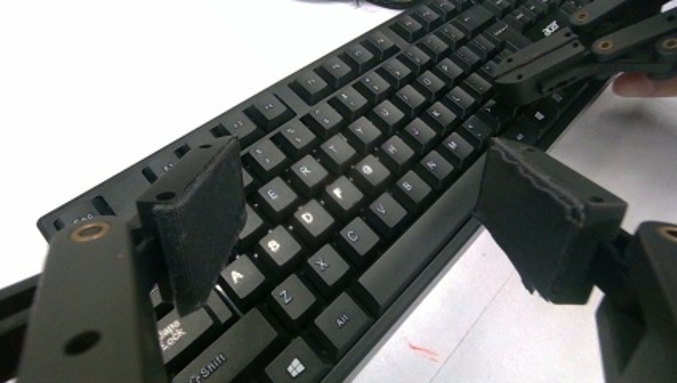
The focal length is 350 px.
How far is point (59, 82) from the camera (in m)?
0.19
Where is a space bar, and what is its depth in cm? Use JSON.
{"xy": [387, 278], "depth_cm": 14.4}
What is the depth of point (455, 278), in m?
0.17
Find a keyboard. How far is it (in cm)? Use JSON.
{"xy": [368, 131], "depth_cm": 17.6}
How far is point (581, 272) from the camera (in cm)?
7.6
